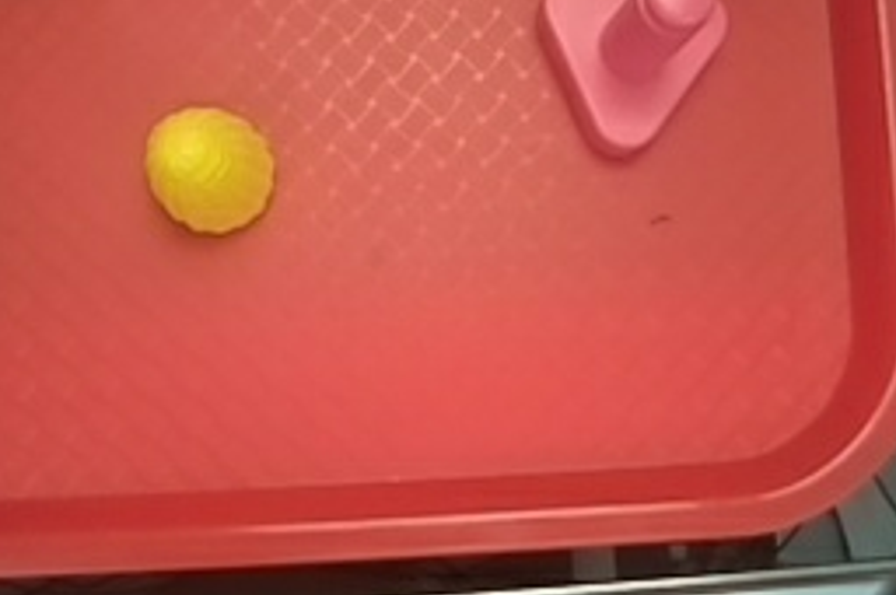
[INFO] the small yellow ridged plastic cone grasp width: 3 centimeters.
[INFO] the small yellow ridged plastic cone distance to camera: 28 centimeters.
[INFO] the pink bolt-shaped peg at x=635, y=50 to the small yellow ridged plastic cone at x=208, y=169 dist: 11 centimeters.
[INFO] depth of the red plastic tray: 30 centimeters.
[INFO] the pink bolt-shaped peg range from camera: 28 centimeters.
